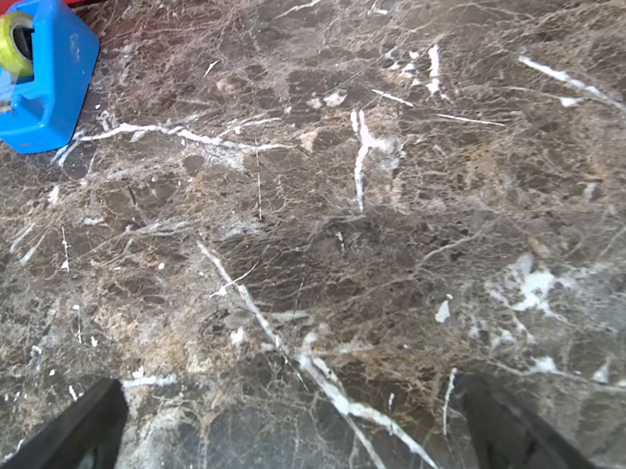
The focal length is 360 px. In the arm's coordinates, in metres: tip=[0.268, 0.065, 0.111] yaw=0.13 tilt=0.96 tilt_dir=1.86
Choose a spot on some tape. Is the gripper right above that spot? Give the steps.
Tape: pixel (1, 44)
Spot straight below the gripper: (339, 393)
Error right in the picture ≈ -0.240 m
Error up in the picture ≈ 0.216 m
Picture right, in the arm's axes = (cos(yaw), sin(yaw)) = (cos(0.13), sin(0.13)) = (0.992, 0.130)
Picture up, in the arm's axes = (-sin(yaw), cos(yaw)) = (-0.130, 0.992)
Move = error right × picture right + error up × picture up = -0.240 × (0.992, 0.130) + 0.216 × (-0.130, 0.992) = (-0.266, 0.183) m
Goal = tip + move = (0.268, 0.065) + (-0.266, 0.183) = (0.002, 0.248) m
Length of the move = √((-0.266)² + 0.183²) = 0.323 m
Lined up (within 0.02 m)? 0.323 ≥ 0.02, so no
